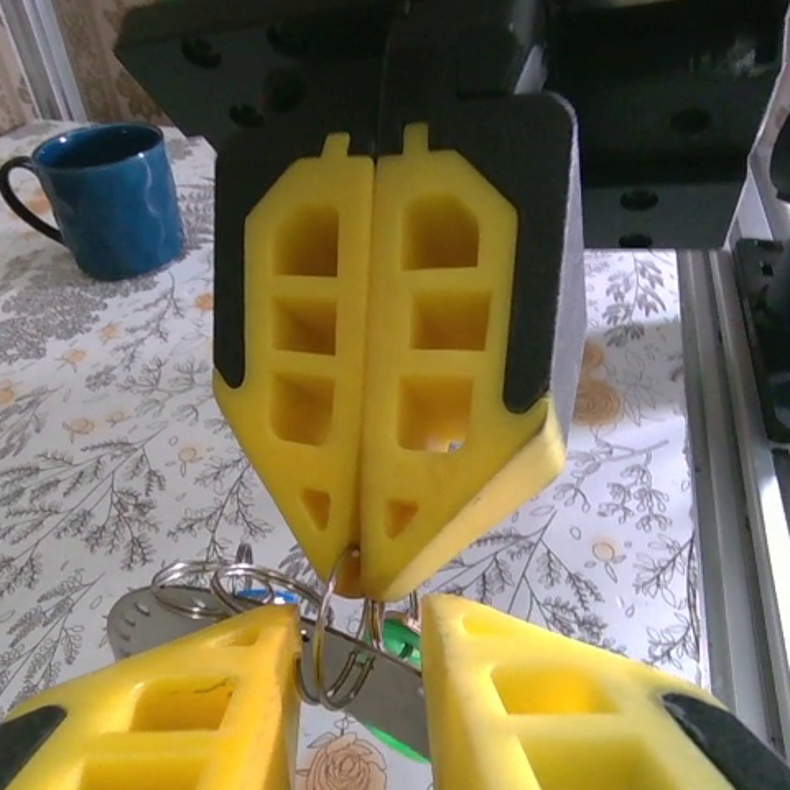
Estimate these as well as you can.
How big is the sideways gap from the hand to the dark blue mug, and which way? Approximately 159 millimeters to the left.
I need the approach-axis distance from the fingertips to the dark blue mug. 355 millimeters ahead.
